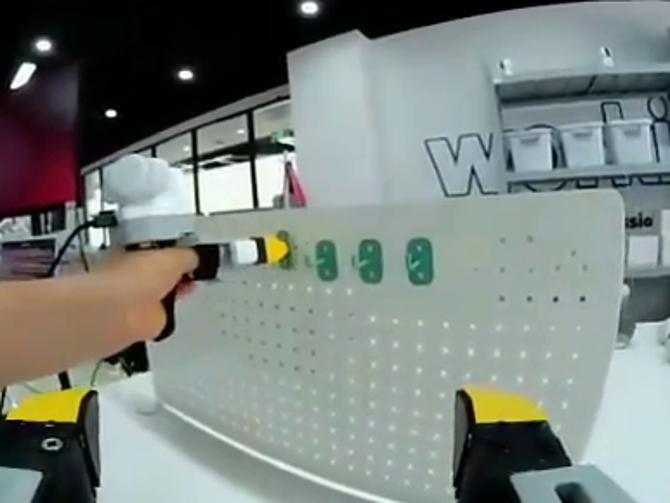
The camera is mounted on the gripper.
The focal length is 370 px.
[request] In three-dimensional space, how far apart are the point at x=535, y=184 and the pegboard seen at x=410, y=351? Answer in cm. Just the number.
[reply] 247.1
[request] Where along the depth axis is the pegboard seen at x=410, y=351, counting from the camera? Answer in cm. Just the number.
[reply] 35.7
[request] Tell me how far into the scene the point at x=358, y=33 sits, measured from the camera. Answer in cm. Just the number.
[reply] 263.5
